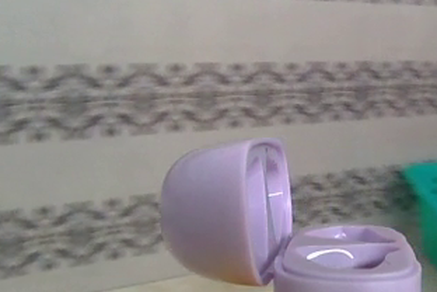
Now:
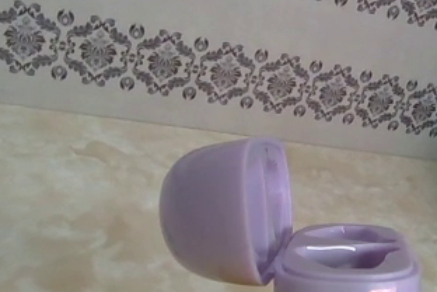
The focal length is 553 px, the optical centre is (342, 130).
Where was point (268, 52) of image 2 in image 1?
hidden
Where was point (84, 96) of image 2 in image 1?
out of view
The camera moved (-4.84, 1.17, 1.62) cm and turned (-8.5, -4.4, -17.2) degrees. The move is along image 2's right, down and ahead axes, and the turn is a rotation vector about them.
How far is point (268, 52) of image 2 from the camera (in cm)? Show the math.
Match in image 1: hidden, so can't triangulate
Estimated depth ≈ 55.6 cm
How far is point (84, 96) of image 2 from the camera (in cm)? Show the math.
Match in image 1: out of view, so can't triangulate
Estimated depth ≈ 52.5 cm
